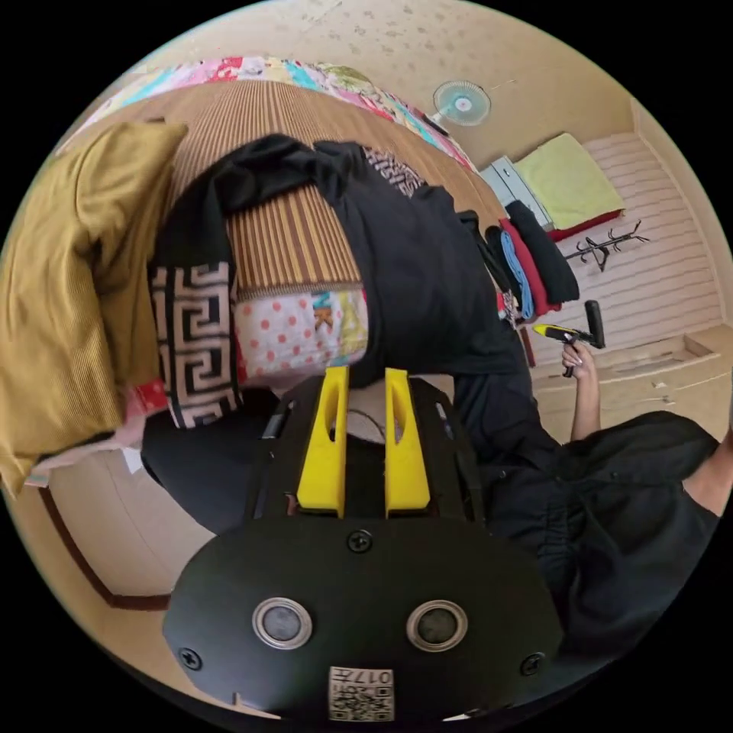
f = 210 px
Query: Is the point at (328, 461) nearer to the point the photo was taken from than the point at (395, 203)?
Result: yes
Query: Is the point at (452, 216) nearer to the point the photo was taken from than the point at (466, 191)?
Result: yes
Query: Is the point at (407, 481) nearer to the point the photo was taken from than the point at (196, 321)?
Result: yes
Query: distance camera the point at (492, 337)
Use centimetres. Just the number.
Result: 56.1
Query: what is distance between the point at (196, 321) and the point at (452, 216)
Use centimetres. Just the number.
Result: 56.0
